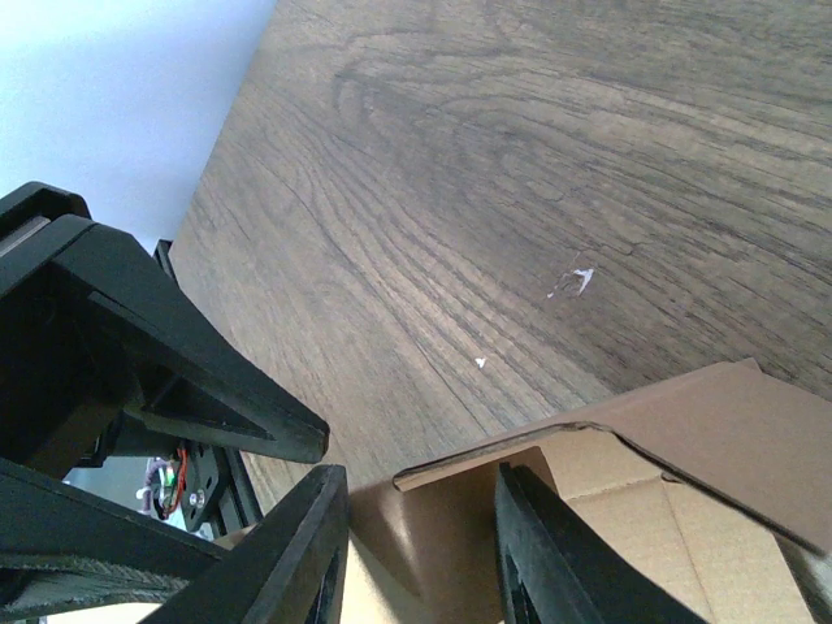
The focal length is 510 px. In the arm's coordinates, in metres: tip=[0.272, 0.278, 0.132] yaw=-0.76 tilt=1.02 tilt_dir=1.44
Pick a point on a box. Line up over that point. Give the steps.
Box: at (622, 462)
Going straight down, the gripper lands at: (421, 495)
Error right in the picture ≈ -0.012 m (measured parallel to the ground, though from here the point appears right of the landing spot)
Error up in the picture ≈ 0.010 m
Picture right, in the arm's axes = (cos(yaw), sin(yaw)) = (cos(-0.76), sin(-0.76)) = (0.725, -0.689)
Picture up, in the arm's axes = (-sin(yaw), cos(yaw)) = (0.689, 0.725)
Move = error right * picture right + error up * picture up = -0.012 * (0.725, -0.689) + 0.010 * (0.689, 0.725) = (-0.002, 0.016) m
Goal = tip + move = (0.272, 0.278) + (-0.002, 0.016) = (0.270, 0.294) m
Length of the move = sqrt((-0.002)^2 + 0.016^2) = 0.016 m
Already lined up (within 0.02 m)? 0.016 < 0.02, so yes
